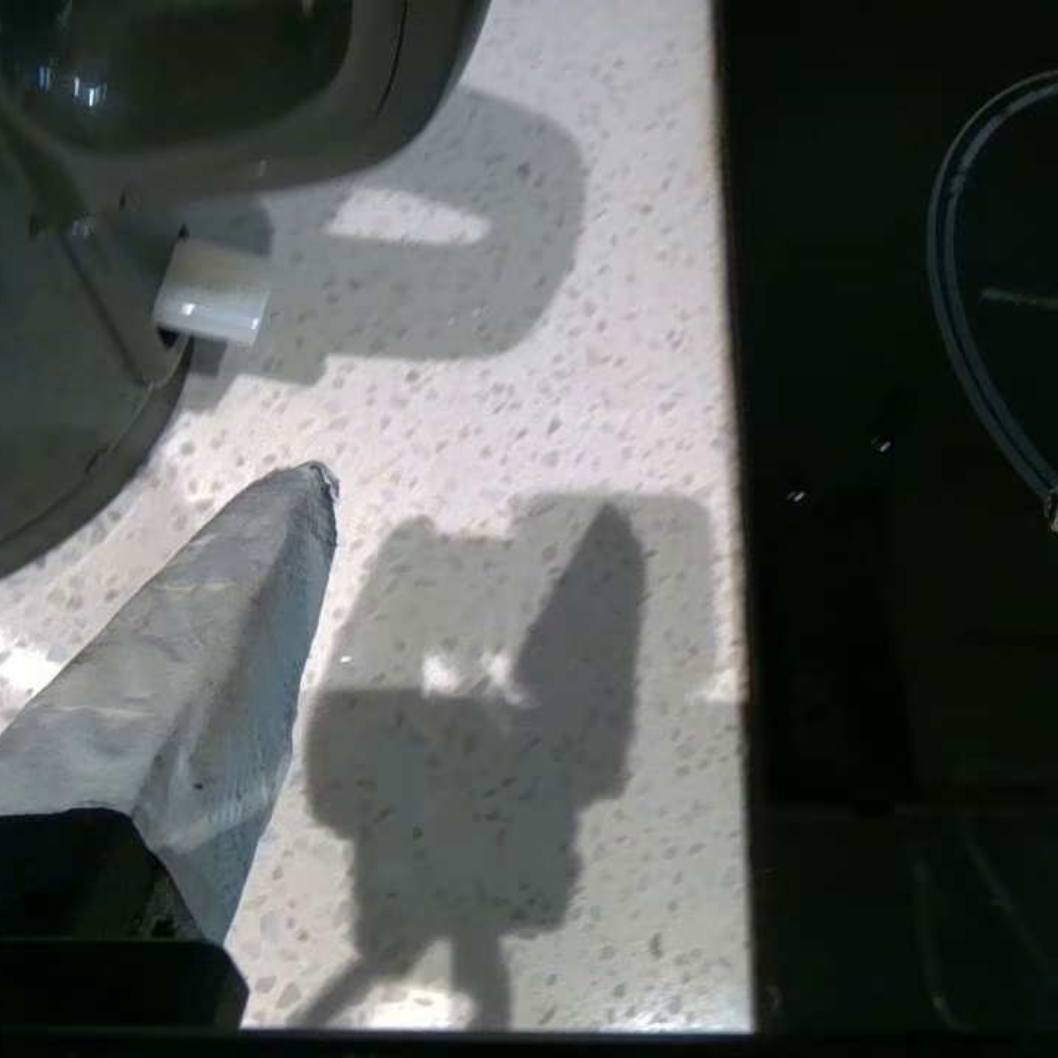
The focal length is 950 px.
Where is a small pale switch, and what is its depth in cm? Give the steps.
Pixel: (213, 293)
Endpoints: (202, 338), (226, 247)
Span in pixels = sqrt((226 - 202)^2 + (338 - 247)^2) = 94 px
True span: about 1.7 cm
Distance from the camera = focal length * true span / span in pixels = 950 * 1.7 / 94 = 17.2 cm
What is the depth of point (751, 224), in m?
0.27
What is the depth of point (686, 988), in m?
0.20
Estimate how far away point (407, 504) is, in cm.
21.9
